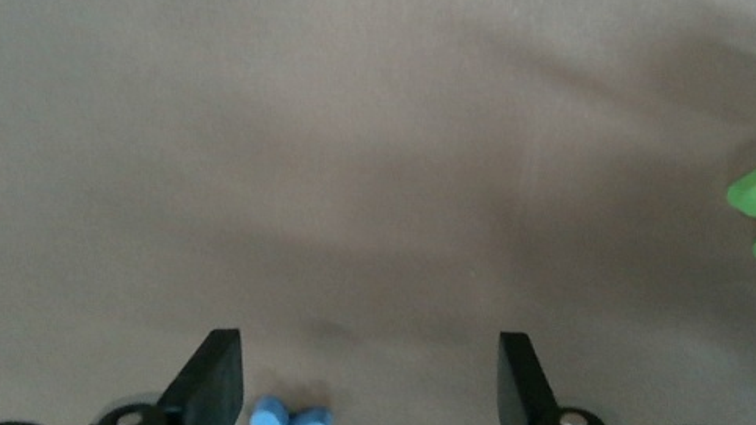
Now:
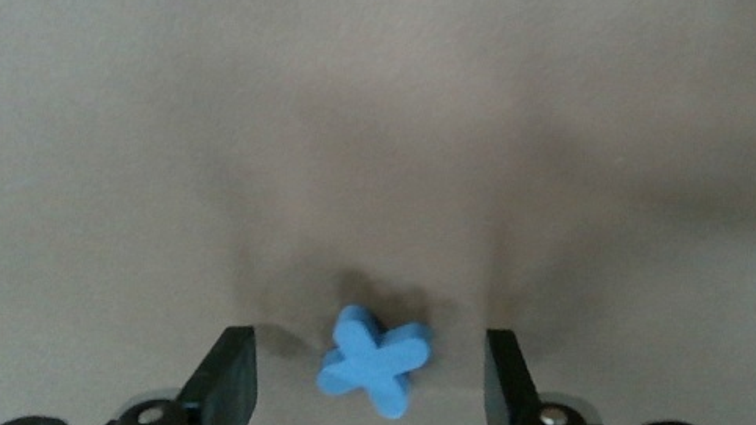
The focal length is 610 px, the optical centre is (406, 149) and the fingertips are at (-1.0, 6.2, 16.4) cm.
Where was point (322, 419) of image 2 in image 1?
out of view
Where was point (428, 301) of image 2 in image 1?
[329, 390]
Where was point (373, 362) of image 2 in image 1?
out of view
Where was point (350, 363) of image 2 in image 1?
out of view
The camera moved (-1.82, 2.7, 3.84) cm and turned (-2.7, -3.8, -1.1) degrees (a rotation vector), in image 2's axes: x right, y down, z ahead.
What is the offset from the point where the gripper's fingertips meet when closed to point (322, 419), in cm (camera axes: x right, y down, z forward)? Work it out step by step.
Match in image 1: out of view, so can't triangulate
Depth by eye ≈ 16.2 cm
Right of the camera = (x - centre x) · depth / focal length = (322 - 406) · 16.2 / 610 = -2.2 cm
Down from the camera = (y - centre y) · depth / focal length = (419 - 149) · 16.2 / 610 = 7.2 cm
Offset = (right, down, depth) - fingertips = (-2.2, 7.2, 16.2) - (-1.0, 6.2, 16.4) = (-1.2, 1.0, -0.2) cm
Would the fingertips close on that exact spot? yes
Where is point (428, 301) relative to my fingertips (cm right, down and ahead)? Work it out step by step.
Match in image 1: (329, 390)
Lens distortion: small
Corrected for the turn = (329, 390) rotated by (2.7, 3.8, 1.1) degrees = (367, 355)
Parallax in x = 367 - 428 = -61 px
Pixels from centre = 367 - 406 = -39 px
Depth = (focal length · move right - pixels from centre · move ahead) / parallax = (610 · (-1.82) - (-39) · 3.84) / (-61) = (-1110.2 - (-149.76)) / (-61) = -960.44 / (-61) = 15.7 cm
Right of the camera = (x - centre x) · depth / focal length = (428 - 406) · 15.7 / 610 = 0.6 cm
Down from the camera = (y - centre y) · depth / focal length = (301 - 149) · 15.7 / 610 = 3.9 cm
Offset = (right, down, depth) - fingertips = (0.6, 3.9, 15.7) - (-1.0, 6.2, 16.4) = (1.6, -2.3, -0.7) cm
Would the fingertips close on that exact spot? no
